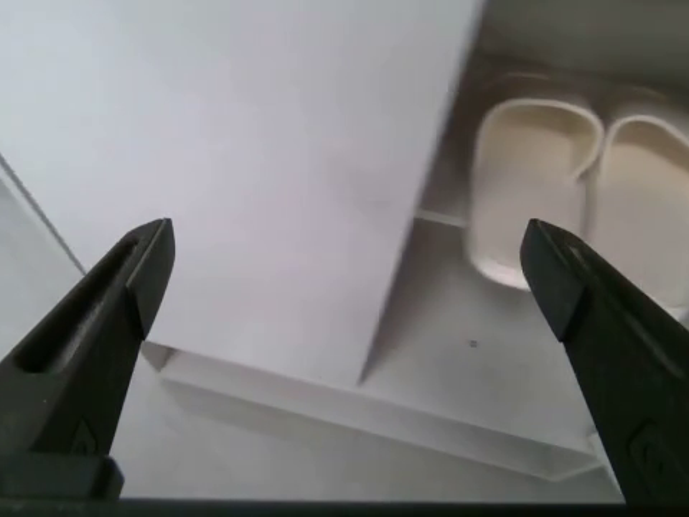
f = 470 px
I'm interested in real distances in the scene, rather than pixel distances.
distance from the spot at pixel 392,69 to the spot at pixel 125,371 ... 0.175 meters
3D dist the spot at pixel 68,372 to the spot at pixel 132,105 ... 0.223 meters
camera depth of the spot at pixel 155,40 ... 0.221 meters
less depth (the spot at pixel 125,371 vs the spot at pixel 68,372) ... the spot at pixel 68,372
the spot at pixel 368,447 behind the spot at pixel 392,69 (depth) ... 0.455 meters
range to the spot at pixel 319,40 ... 0.208 meters
